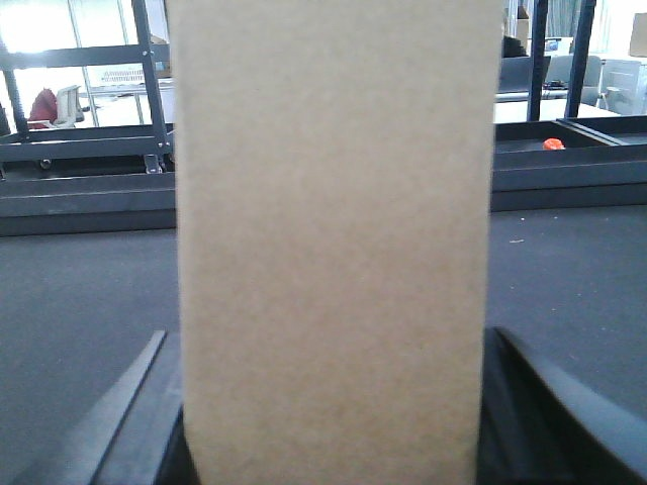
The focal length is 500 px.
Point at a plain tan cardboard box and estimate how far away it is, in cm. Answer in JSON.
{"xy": [334, 232], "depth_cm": 7.7}
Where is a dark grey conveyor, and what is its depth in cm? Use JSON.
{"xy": [71, 293], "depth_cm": 76.8}
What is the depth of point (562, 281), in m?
0.690
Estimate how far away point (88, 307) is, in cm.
72.4
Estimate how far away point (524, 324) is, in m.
0.605
